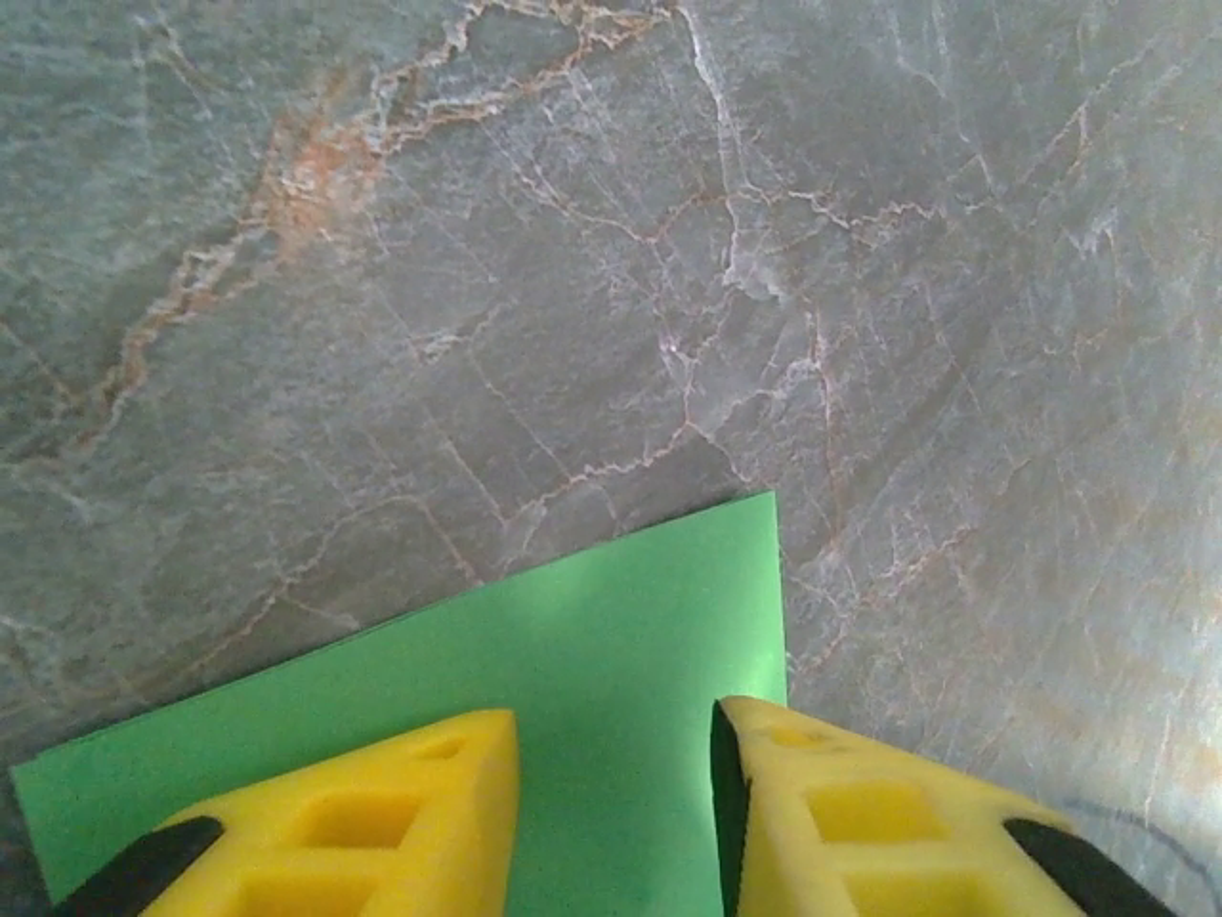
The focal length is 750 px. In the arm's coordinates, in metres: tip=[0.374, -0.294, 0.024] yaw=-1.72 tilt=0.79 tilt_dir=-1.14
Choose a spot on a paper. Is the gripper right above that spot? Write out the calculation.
Paper: pixel (573, 633)
Going straight down, the gripper lands at: (570, 718)
Error right in the picture: about 0.001 m
Error up in the picture: about 0.011 m
Picture right, in the arm's axes = (cos(yaw), sin(yaw)) = (cos(-1.72), sin(-1.72)) = (-0.149, -0.989)
Picture up, in the arm's axes = (-sin(yaw), cos(yaw)) = (0.989, -0.149)
Move = error right * picture right + error up * picture up = 0.001 * (-0.149, -0.989) + 0.011 * (0.989, -0.149) = (0.011, -0.003) m
Goal = tip + move = (0.374, -0.294) + (0.011, -0.003) = (0.385, -0.297) m
Distance to move = sqrt(0.011^2 + (-0.003)^2) = 0.011 m
Lined up (within 0.02 m)? 0.011 < 0.02, so yes
